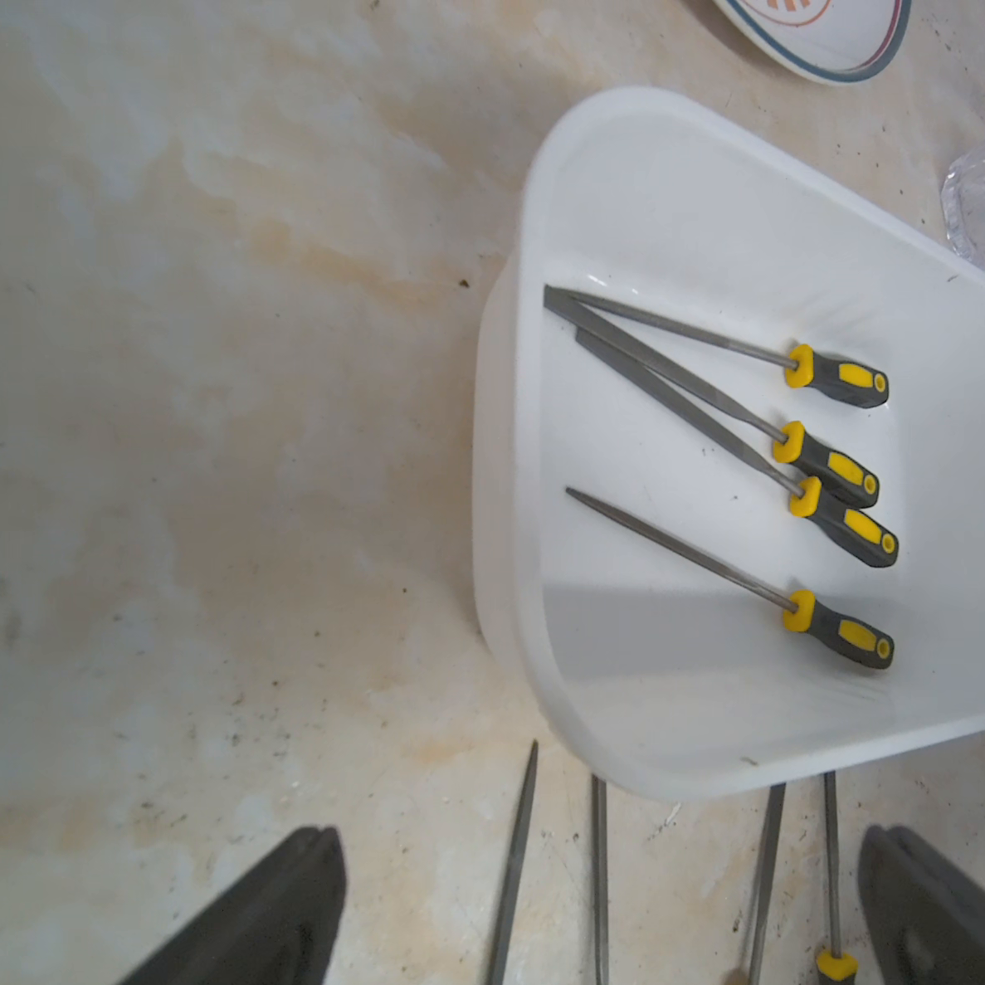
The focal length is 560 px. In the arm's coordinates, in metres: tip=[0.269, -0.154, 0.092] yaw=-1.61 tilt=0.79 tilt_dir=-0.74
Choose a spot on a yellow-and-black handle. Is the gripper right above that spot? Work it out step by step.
Yellow-and-black handle: pixel (850, 382)
Spot straight below the gripper: (428, 727)
Offset right in the picture ≈ 0.176 m
Offset up in the picture ≈ 0.119 m
Picture right, in the arm's axes = (cos(yaw), sin(yaw)) = (cos(-1.61), sin(-1.61)) = (-0.039, -0.999)
Picture up, in the arm's axes = (-sin(yaw), cos(yaw)) = (0.999, -0.039)
Move = offset right · picture right + offset up · picture up = 0.176 · (-0.039, -0.999) + 0.119 · (0.999, -0.039) = (0.112, -0.180) m
Target = tip + move = (0.269, -0.154) + (0.112, -0.180) = (0.381, -0.334) m
Length of the move = √(0.112² + (-0.180)²) = 0.212 m
Lined up (within 0.02 m)? 0.212 ≥ 0.02, so no
